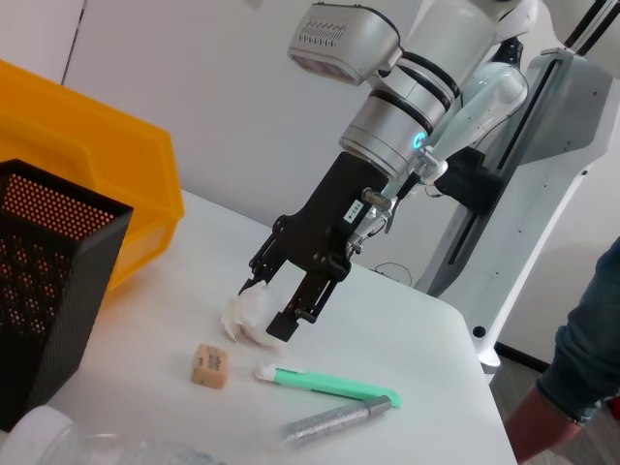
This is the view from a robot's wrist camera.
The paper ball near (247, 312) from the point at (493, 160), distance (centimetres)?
about 167cm
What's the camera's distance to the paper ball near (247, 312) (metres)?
about 0.46m
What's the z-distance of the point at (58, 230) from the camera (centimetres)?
about 34cm
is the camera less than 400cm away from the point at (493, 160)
yes
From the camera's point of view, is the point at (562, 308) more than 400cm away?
no
